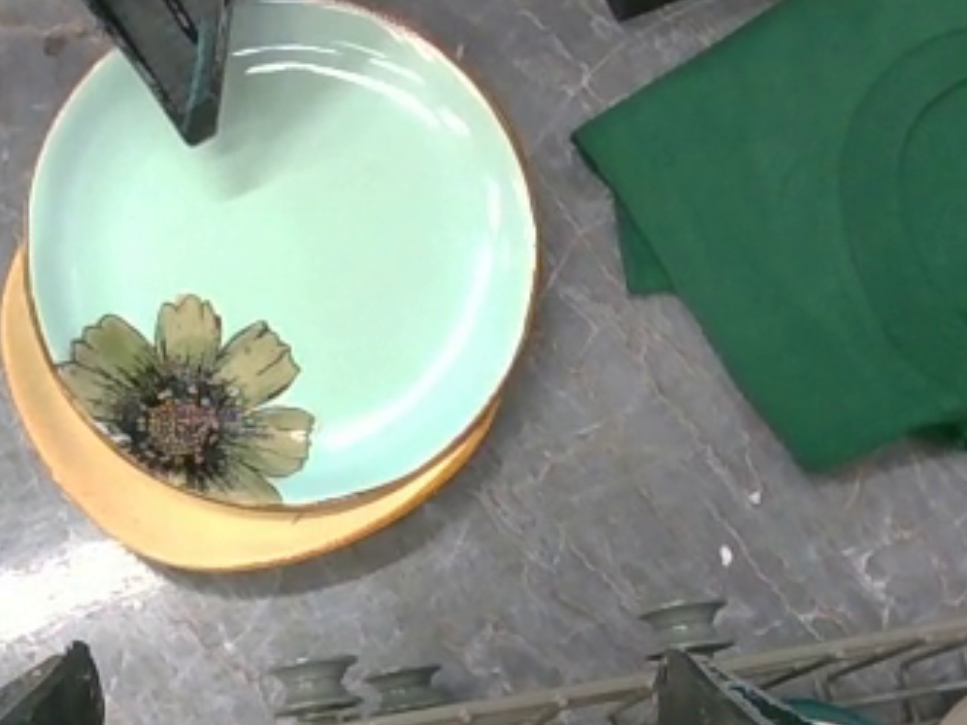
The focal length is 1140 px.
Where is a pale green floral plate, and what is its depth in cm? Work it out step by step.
Pixel: (283, 310)
Endpoints: (54, 357), (517, 151)
Size in the image = sqrt((517 - 54)**2 + (357 - 151)**2) = 507 px
Physical size ~ 19.7 cm
Distance = focal length * physical size / size in the image = 1140 * 19.7 / 507 = 44.3 cm
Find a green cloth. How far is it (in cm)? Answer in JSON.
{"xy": [799, 179], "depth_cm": 46.1}
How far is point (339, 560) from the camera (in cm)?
45.5
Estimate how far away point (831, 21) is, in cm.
47.6
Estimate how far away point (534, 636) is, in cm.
44.6
